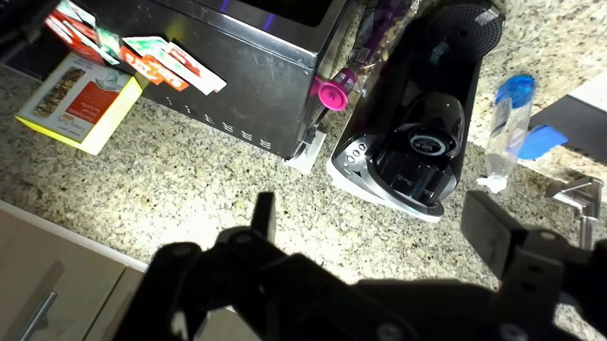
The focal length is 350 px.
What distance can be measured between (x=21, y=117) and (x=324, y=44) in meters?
0.554

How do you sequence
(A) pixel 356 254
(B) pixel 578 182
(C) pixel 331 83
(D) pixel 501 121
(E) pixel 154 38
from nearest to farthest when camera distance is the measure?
(E) pixel 154 38 → (C) pixel 331 83 → (D) pixel 501 121 → (A) pixel 356 254 → (B) pixel 578 182

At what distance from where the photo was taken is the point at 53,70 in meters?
0.699

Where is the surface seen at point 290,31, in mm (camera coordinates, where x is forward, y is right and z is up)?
(405, -17, 163)

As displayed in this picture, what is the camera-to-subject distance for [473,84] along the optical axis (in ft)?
2.015

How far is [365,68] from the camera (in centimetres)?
59.7

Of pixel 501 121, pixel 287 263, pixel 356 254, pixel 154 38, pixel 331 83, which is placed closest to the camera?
pixel 287 263

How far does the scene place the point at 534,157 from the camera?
0.784 metres

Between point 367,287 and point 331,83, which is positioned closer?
point 367,287

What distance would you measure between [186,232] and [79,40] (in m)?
0.399

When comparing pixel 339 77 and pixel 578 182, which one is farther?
pixel 578 182

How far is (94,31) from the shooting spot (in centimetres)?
55.3

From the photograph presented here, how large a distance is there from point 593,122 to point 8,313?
1142mm

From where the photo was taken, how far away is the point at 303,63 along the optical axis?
0.423m

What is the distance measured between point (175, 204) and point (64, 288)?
243 millimetres

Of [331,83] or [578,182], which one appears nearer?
[331,83]

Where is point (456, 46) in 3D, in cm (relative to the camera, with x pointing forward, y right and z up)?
(62.0, 26.8, 22.3)

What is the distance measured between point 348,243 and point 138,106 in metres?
0.568

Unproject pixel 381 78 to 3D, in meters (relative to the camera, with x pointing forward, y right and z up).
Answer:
(0.604, 0.131, 0.162)

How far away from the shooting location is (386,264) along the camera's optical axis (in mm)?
757

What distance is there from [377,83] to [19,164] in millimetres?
740

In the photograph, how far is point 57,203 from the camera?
0.707 metres

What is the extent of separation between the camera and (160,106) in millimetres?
805
